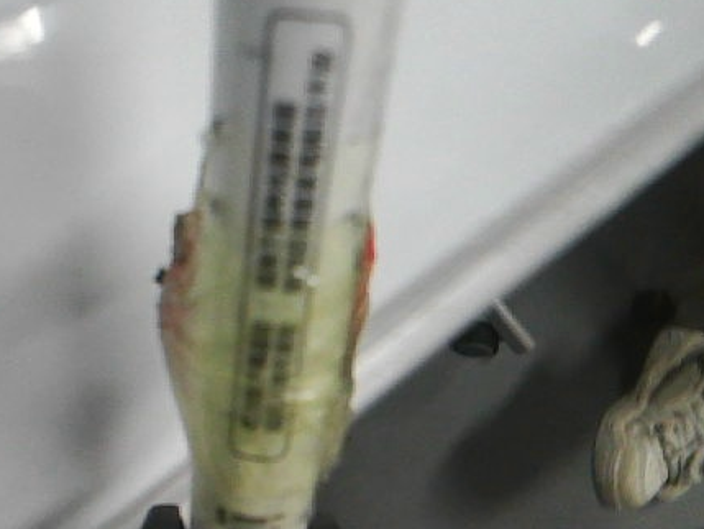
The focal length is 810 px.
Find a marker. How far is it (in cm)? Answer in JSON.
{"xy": [288, 289], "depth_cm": 7.0}
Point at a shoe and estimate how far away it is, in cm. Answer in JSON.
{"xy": [685, 413], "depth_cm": 89.4}
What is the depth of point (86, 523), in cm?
14.4
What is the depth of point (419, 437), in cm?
113.5
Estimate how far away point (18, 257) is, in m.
0.13
